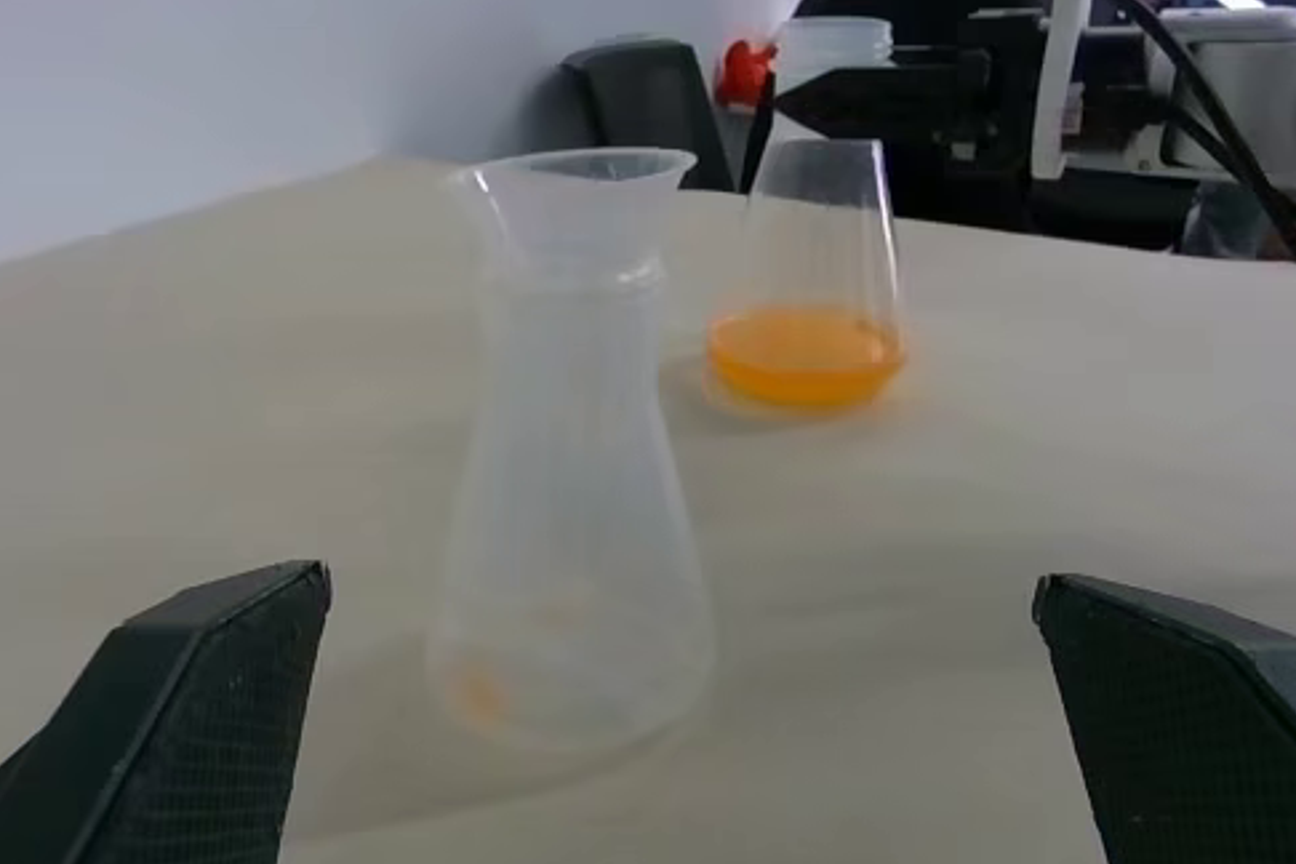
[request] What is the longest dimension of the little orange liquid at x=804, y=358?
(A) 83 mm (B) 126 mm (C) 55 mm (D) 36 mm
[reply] A
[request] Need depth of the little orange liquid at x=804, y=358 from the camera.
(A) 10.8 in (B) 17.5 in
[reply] B
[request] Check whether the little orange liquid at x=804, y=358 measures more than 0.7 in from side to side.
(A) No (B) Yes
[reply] B
